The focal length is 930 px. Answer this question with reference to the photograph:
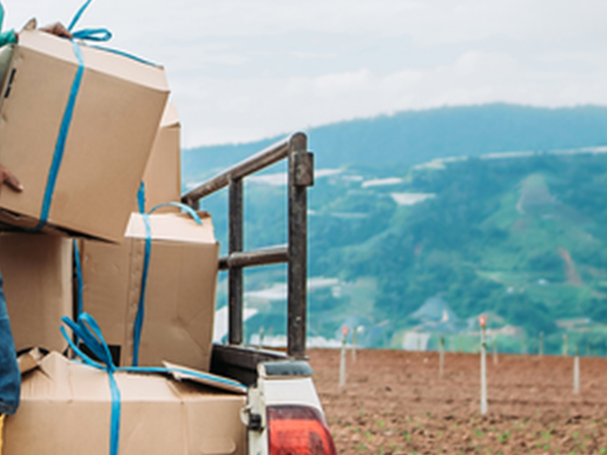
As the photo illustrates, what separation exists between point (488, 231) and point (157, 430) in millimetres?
64971

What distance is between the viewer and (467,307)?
57442 millimetres

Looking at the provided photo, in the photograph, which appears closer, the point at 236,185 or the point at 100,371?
the point at 100,371

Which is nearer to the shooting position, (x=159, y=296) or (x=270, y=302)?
(x=159, y=296)

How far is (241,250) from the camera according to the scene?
356 cm

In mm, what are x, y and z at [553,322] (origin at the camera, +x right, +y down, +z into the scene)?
(13927, 5394, 53709)

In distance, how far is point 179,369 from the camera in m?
2.12

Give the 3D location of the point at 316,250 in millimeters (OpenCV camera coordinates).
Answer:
(816, 1669, 66628)

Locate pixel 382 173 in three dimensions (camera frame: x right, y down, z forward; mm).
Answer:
(6193, -4251, 76214)

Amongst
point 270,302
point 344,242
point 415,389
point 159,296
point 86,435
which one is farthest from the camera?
point 344,242

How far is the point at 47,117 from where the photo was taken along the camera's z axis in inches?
88.6

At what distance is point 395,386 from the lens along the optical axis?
14.8 meters

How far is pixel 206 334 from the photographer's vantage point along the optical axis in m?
2.91

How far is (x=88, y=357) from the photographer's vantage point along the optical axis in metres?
2.29

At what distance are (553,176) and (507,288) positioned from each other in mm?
16251

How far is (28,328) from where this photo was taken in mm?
2387

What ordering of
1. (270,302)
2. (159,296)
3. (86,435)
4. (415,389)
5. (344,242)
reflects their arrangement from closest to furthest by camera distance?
1. (86,435)
2. (159,296)
3. (415,389)
4. (270,302)
5. (344,242)

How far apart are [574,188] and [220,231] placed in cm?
3763

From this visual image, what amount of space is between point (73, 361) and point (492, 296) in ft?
187

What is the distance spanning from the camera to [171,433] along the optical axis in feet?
6.56

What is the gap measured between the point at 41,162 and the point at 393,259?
61253mm

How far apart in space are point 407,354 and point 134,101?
23.0 m
